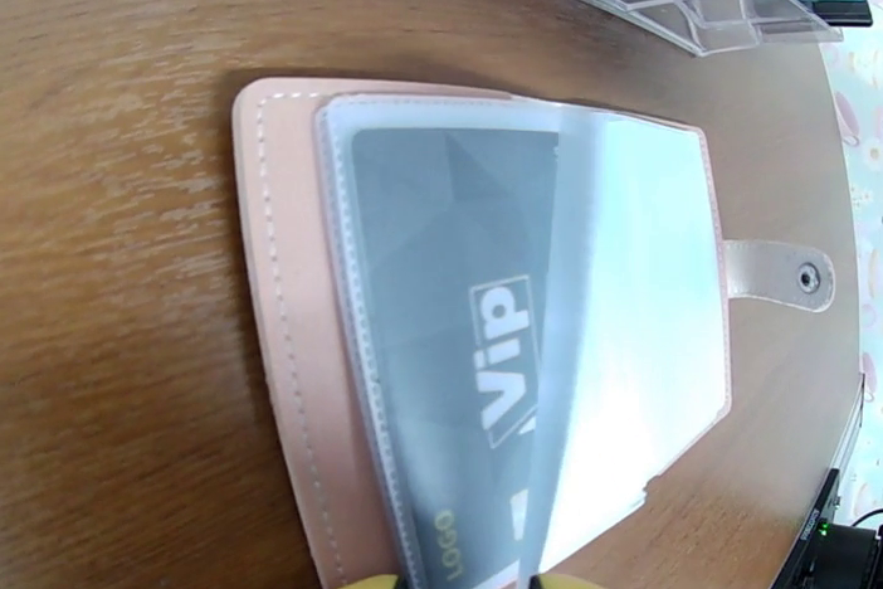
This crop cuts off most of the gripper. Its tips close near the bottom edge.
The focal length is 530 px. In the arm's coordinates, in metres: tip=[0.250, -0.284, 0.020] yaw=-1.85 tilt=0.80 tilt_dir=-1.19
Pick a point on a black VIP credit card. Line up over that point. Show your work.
Black VIP credit card: pixel (450, 204)
Spot straight below the gripper: (455, 567)
Offset right in the image ≈ -0.001 m
Offset up in the image ≈ 0.070 m
Image right, in the arm's axes = (cos(yaw), sin(yaw)) = (cos(-1.85), sin(-1.85)) = (-0.276, -0.961)
Image up, in the arm's axes = (-sin(yaw), cos(yaw)) = (0.961, -0.276)
Move = offset right * image right + offset up * image up = -0.001 * (-0.276, -0.961) + 0.070 * (0.961, -0.276) = (0.068, -0.018) m
New position = tip + move = (0.250, -0.284) + (0.068, -0.018) = (0.318, -0.302) m
Distance to move = sqrt(0.068^2 + (-0.018)^2) = 0.070 m
Already lined up (within 0.02 m)? 0.070 >= 0.02, so no
